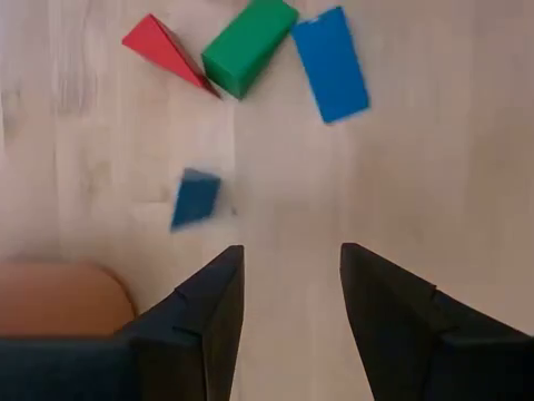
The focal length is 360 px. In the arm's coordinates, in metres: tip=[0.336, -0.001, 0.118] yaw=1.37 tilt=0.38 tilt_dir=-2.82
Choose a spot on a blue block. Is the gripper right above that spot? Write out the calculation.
Blue block: pixel (320, 33)
Spot straight below the gripper: (313, 229)
Error right in the picture ≈ 0.005 m
Error up in the picture ≈ 0.113 m
Picture right, in the arm's axes = (cos(yaw), sin(yaw)) = (cos(1.37), sin(1.37)) = (0.199, 0.980)
Picture up, in the arm's axes = (-sin(yaw), cos(yaw)) = (-0.980, 0.199)
Move = error right × picture right + error up × picture up = 0.005 × (0.199, 0.980) + 0.113 × (-0.980, 0.199) = (-0.110, 0.027) m
Target = tip + move = (0.336, -0.001) + (-0.110, 0.027) = (0.226, 0.026) m
Length of the move = √((-0.110)² + 0.027²) = 0.113 m
Lined up (within 0.02 m)? 0.113 ≥ 0.02, so no
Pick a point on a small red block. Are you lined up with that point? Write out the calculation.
Small red block: pixel (150, 39)
Spot straight below the gripper: (313, 229)
Error right in the picture ≈ -0.096 m
Error up in the picture ≈ 0.116 m
Picture right, in the arm's axes = (cos(yaw), sin(yaw)) = (cos(1.37), sin(1.37)) = (0.199, 0.980)
Picture up, in the arm's axes = (-sin(yaw), cos(yaw)) = (-0.980, 0.199)
Move = error right × picture right + error up × picture up = -0.096 × (0.199, 0.980) + 0.116 × (-0.980, 0.199) = (-0.133, -0.071) m
Target = tip + move = (0.336, -0.001) + (-0.133, -0.071) = (0.203, -0.072) m
Length of the move = √((-0.133)² + (-0.071)²) = 0.151 m
Lined up (within 0.02 m)? 0.151 ≥ 0.02, so no
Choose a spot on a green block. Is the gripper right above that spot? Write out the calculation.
Green block: pixel (237, 56)
Spot straight below the gripper: (313, 229)
Error right in the picture ≈ -0.044 m
Error up in the picture ≈ 0.104 m
Picture right, in the arm's axes = (cos(yaw), sin(yaw)) = (cos(1.37), sin(1.37)) = (0.199, 0.980)
Picture up, in the arm's axes = (-sin(yaw), cos(yaw)) = (-0.980, 0.199)
Move = error right × picture right + error up × picture up = -0.044 × (0.199, 0.980) + 0.104 × (-0.980, 0.199) = (-0.111, -0.022) m
Target = tip + move = (0.336, -0.001) + (-0.111, -0.022) = (0.225, -0.023) m
Length of the move = √((-0.111)² + (-0.022)²) = 0.113 m
Lined up (within 0.02 m)? 0.113 ≥ 0.02, so no
